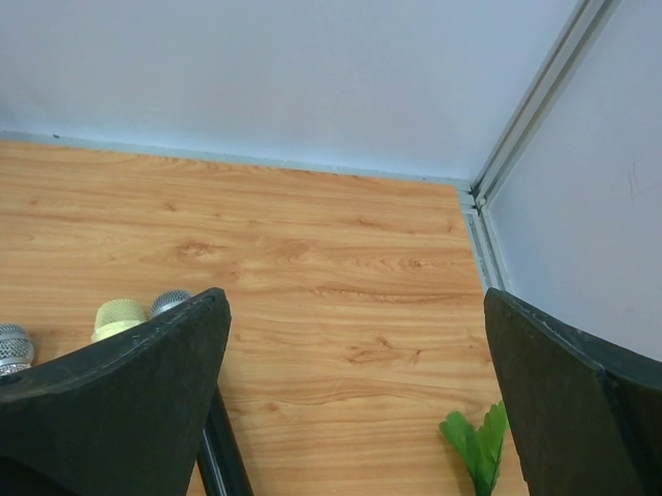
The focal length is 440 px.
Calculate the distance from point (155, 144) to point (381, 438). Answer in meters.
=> 0.49
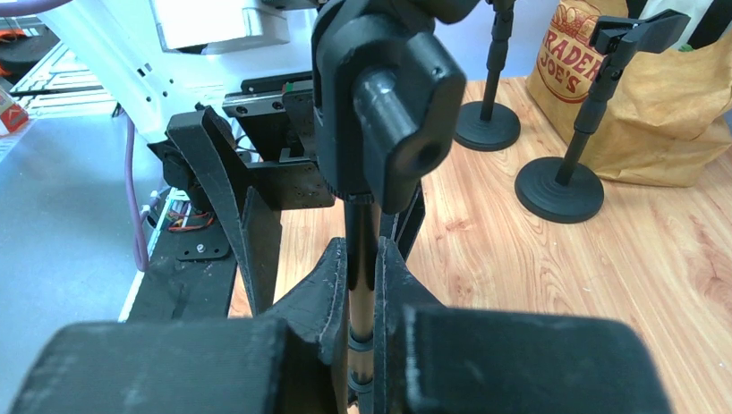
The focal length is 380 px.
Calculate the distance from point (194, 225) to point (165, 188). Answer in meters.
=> 0.11
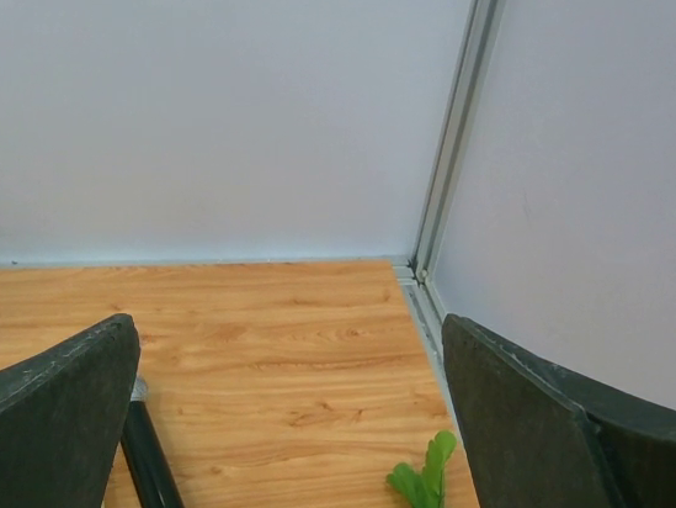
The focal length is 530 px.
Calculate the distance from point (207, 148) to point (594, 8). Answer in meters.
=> 0.46
